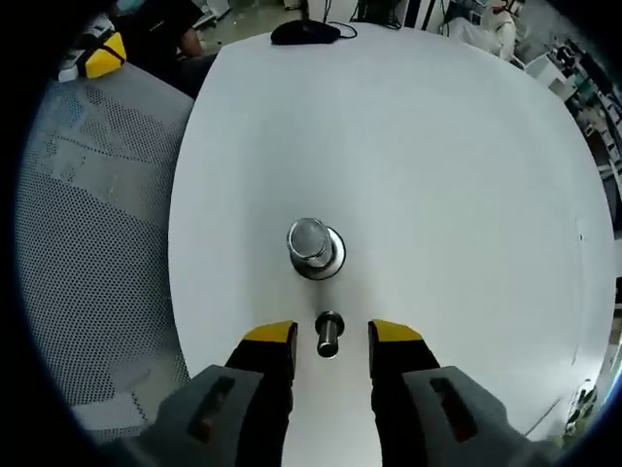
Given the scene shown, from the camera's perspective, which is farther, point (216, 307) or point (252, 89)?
point (252, 89)

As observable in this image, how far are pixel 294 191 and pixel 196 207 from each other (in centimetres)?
9.7

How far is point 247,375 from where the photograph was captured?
0.061 metres

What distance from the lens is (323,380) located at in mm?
131

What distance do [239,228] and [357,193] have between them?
101mm

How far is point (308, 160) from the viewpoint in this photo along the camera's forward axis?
17.1 cm

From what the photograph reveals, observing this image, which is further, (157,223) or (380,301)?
(157,223)

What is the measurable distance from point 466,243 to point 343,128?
0.504 feet

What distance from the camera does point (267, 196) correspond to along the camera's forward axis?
16.5cm

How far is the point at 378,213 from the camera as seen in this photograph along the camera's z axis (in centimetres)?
15.8

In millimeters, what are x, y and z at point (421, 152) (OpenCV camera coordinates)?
(93, -77, 168)

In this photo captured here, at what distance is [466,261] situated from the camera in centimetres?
14.5

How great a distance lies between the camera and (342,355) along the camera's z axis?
5.34 inches

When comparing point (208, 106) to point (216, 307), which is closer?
point (216, 307)

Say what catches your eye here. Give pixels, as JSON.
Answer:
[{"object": "grey mesh chair", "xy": [87, 243]}]

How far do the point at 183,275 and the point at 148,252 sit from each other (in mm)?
63

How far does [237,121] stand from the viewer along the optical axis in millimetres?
187

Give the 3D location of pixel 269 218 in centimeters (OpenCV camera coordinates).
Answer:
(-4.3, -1.2, 16.1)
